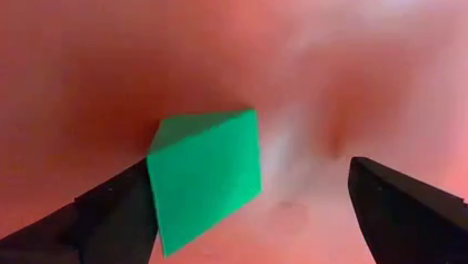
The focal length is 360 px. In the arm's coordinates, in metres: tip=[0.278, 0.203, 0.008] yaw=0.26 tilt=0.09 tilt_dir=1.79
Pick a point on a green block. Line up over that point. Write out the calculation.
Green block: at (202, 159)
Spot straight below the gripper: (257, 170)
Gap right in the picture ≈ -0.015 m
Gap up in the picture ≈ 0.008 m
Picture right, in the arm's axes = (cos(yaw), sin(yaw)) = (cos(0.26), sin(0.26)) = (0.966, 0.257)
Picture up, in the arm's axes = (-sin(yaw), cos(yaw)) = (-0.257, 0.966)
Move = gap right * picture right + gap up * picture up = -0.015 * (0.966, 0.257) + 0.008 * (-0.257, 0.966) = (-0.017, 0.004) m
New position = tip + move = (0.278, 0.203) + (-0.017, 0.004) = (0.261, 0.207) m
Distance to move = sqrt((-0.017)^2 + 0.004^2) = 0.017 m
Lined up before moving (within 0.02 m)? 0.017 < 0.02, so yes
